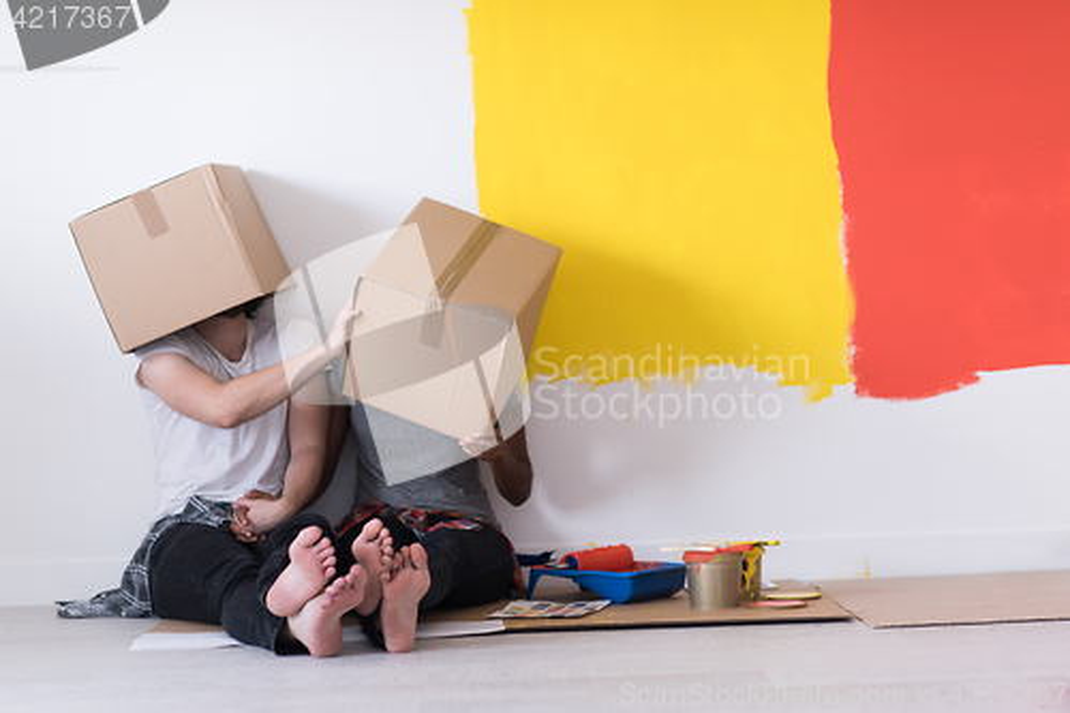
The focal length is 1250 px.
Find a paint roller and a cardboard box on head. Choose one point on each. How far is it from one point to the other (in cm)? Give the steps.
Paint roller: at (602, 559), depth ≈ 310.9 cm
Cardboard box on head: at (448, 320), depth ≈ 269.5 cm
Difference in the image plane ≈ 68.3 cm
Depth difference = 310.9 − 269.5 = 41.4 cm
Total distance = √(difference in the image plane² + depth difference²) = √(68.3² + 41.4²) = 79.9 cm
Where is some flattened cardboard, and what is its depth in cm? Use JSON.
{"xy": [595, 619], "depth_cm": 280.3}
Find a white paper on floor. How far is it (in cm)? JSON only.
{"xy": [345, 636], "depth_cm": 272.2}
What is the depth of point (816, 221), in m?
3.410
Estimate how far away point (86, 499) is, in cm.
324.7
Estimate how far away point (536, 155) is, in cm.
335.9
